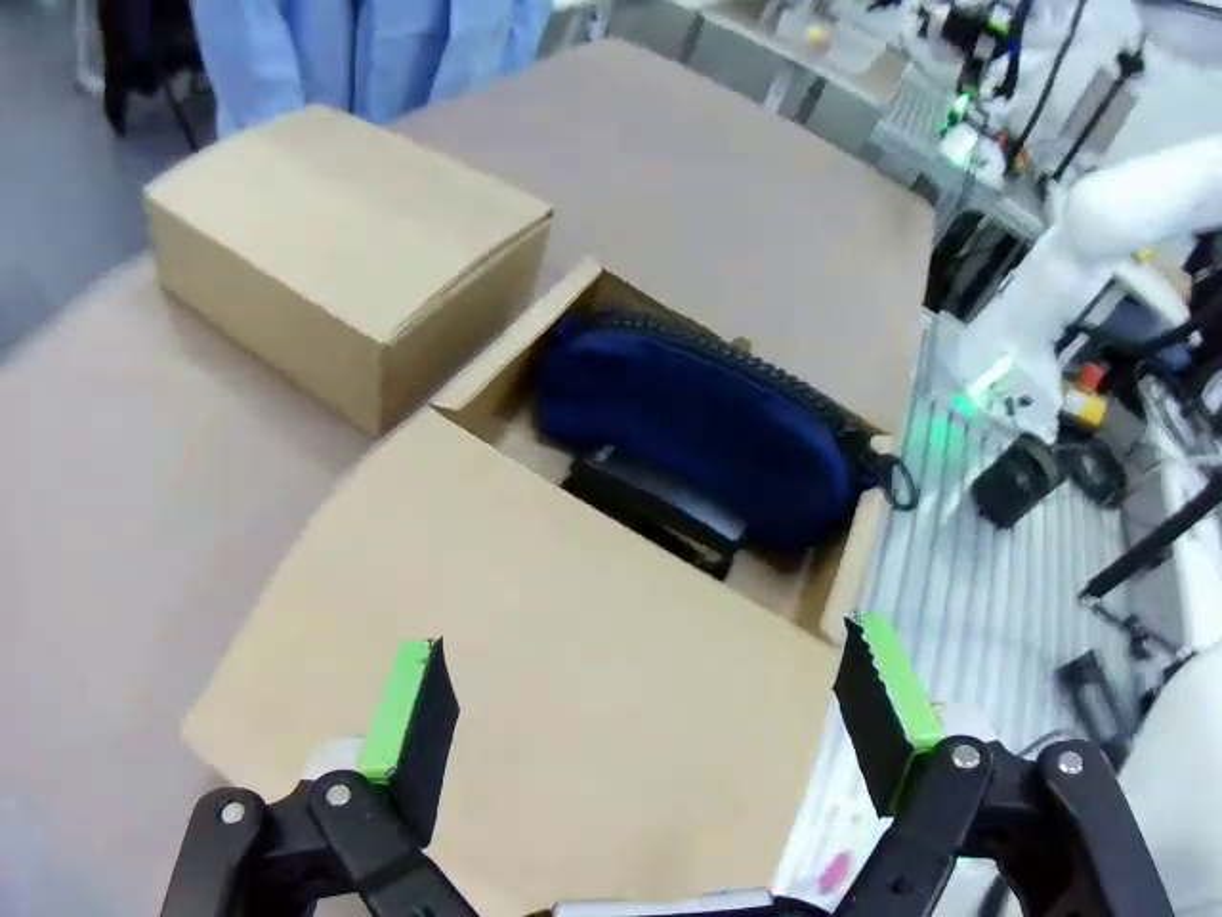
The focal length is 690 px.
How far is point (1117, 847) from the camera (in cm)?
6.4
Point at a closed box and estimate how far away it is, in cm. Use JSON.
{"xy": [346, 247], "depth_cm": 38.8}
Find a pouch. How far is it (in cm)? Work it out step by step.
Location: (697, 426)
Edges: (545, 344), (856, 502)
Size in pixels = sqrt((856 - 545)^2 + (502 - 344)^2) = 349 px
True size: about 21.3 cm
Distance = focal length * true size / size in pixels = 690 * 21.3 / 349 = 42.1 cm
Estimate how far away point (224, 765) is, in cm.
22.5
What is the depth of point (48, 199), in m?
1.430
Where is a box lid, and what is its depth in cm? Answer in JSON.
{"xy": [556, 669], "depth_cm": 28.3}
